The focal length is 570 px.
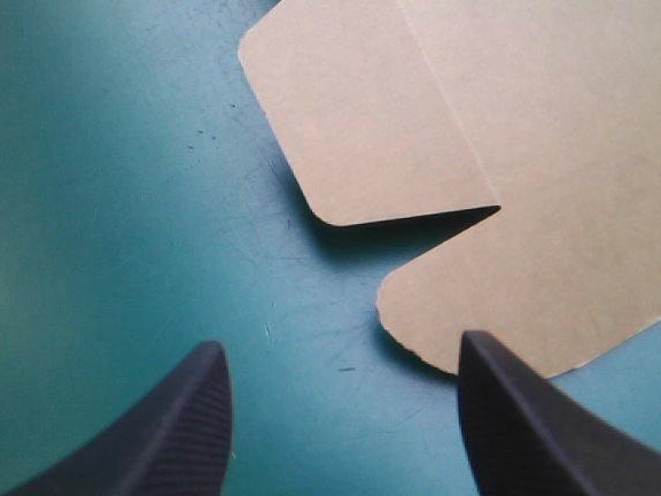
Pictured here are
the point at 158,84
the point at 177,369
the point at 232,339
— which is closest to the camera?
the point at 177,369

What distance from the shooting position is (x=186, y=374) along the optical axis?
10.2 cm

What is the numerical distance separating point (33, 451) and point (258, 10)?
32.8cm

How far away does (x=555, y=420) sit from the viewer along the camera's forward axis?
0.269ft

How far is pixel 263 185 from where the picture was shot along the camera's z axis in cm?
37.3

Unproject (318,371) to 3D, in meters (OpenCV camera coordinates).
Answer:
(-0.007, 0.071, 0.328)

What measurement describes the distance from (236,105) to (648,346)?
0.30 metres

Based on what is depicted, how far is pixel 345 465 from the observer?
1.016 feet

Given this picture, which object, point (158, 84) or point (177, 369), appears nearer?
point (177, 369)

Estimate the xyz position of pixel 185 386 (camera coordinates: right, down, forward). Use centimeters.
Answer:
(-2.4, 2.3, 9.7)

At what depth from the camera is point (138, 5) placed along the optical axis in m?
0.43

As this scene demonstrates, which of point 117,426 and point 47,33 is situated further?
point 47,33

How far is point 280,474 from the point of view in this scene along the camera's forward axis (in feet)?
1.01

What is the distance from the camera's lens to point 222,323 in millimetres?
340

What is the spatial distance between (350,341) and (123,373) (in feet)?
0.43

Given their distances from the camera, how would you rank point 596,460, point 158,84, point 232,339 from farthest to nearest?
point 158,84
point 232,339
point 596,460

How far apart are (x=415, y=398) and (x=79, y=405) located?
0.19 metres

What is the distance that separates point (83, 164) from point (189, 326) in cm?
13.7

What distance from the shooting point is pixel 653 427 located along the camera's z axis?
1.023 feet

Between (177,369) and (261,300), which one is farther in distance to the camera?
(261,300)

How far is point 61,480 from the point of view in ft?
0.24

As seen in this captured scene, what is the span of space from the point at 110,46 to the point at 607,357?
1.290ft

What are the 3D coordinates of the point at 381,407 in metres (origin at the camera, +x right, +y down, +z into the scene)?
(0.028, 0.089, 0.320)
